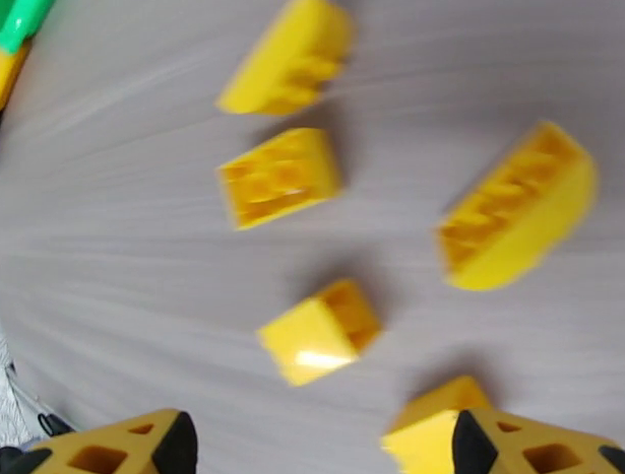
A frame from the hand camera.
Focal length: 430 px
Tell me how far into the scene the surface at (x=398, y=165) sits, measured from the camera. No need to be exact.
7 inches
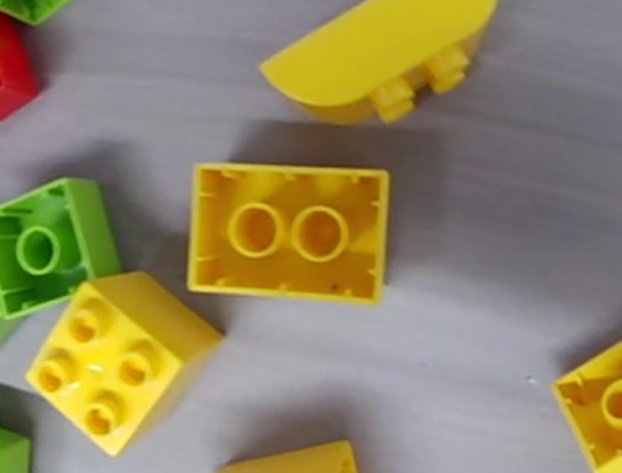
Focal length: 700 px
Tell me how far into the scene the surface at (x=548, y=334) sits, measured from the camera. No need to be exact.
7 inches
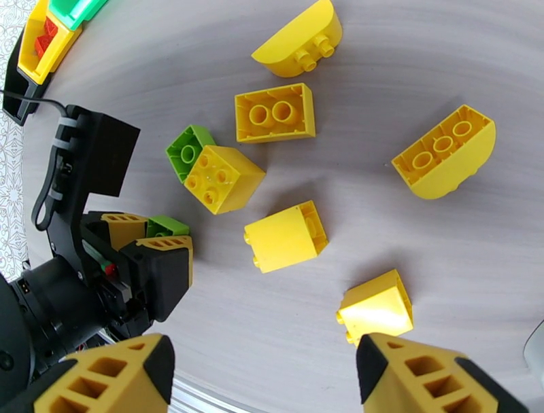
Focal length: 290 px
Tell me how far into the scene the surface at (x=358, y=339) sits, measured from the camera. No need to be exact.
6 inches
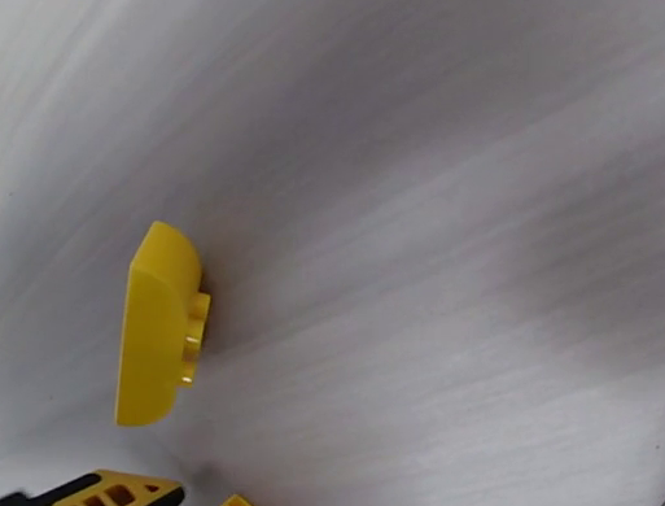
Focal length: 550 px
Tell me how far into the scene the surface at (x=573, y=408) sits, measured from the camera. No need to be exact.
5 inches
